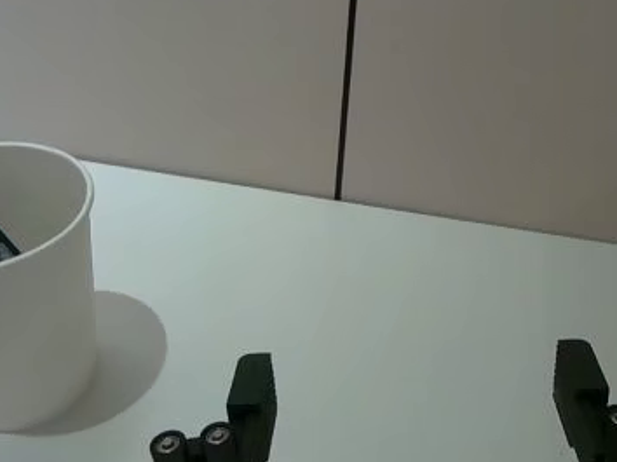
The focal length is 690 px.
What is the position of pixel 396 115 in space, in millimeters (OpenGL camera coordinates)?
(57, 74, -434)

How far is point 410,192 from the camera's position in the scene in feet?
1.55

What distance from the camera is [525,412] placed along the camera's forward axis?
363 millimetres

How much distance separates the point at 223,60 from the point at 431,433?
0.26 m

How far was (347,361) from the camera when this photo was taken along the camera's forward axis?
0.39m

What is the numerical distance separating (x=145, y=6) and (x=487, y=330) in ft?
0.94

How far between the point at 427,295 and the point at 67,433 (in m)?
0.21

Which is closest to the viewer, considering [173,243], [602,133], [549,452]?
[549,452]

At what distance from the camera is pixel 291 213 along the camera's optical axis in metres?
0.48

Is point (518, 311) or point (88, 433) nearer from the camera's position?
point (88, 433)

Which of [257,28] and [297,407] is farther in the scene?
[257,28]

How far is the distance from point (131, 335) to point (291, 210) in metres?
0.14

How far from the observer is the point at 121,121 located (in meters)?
0.49

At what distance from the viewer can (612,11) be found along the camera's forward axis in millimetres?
355

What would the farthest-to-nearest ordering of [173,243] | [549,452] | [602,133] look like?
[173,243] > [602,133] > [549,452]

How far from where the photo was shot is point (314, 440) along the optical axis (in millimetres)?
351

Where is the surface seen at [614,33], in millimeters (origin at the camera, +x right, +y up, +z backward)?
(173, 112, -364)

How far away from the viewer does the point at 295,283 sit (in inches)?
16.91

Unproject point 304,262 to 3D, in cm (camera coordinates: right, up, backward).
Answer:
(-0.2, -1.9, -44.3)

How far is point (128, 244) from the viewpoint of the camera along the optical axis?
45.4 centimetres

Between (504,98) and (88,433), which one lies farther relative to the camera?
(504,98)

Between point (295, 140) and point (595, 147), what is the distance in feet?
0.65

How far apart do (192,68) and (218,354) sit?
0.18m
